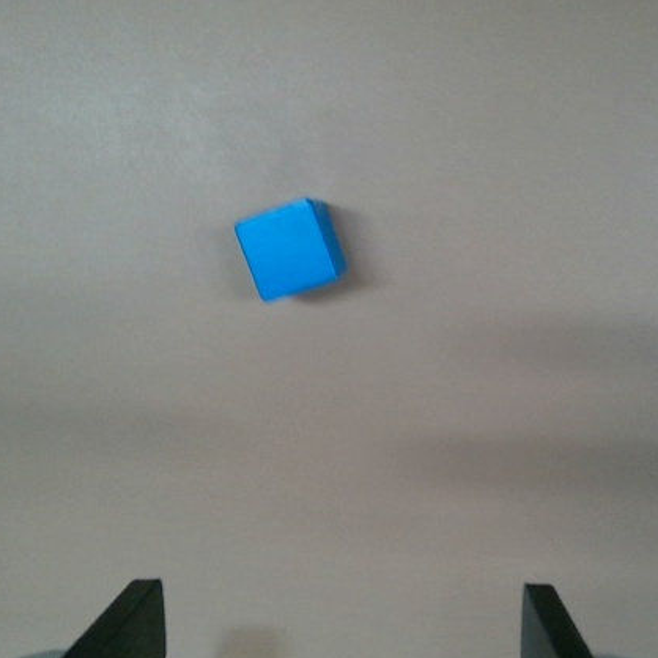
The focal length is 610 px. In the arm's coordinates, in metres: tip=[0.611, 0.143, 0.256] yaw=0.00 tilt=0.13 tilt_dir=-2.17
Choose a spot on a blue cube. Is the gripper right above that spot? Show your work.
Blue cube: pixel (288, 244)
Where the gripper would land: (398, 379)
Gap right in the image ≈ -0.059 m
Gap up in the image ≈ 0.092 m
Image right, in the arm's axes = (cos(yaw), sin(yaw)) = (cos(0.00), sin(0.00)) = (1.000, 0.000)
Image up, in the arm's axes = (-sin(yaw), cos(yaw)) = (0.000, 1.000)
Move = gap right × image right + gap up × image up = -0.059 × (1.000, 0.000) + 0.092 × (0.000, 1.000) = (-0.059, 0.092) m
Goal = tip + move = (0.611, 0.143) + (-0.059, 0.092) = (0.552, 0.235) m
Distance to move = √((-0.059)² + 0.092²) = 0.109 m
Lined up (within 0.02 m)? 0.109 ≥ 0.02, so no
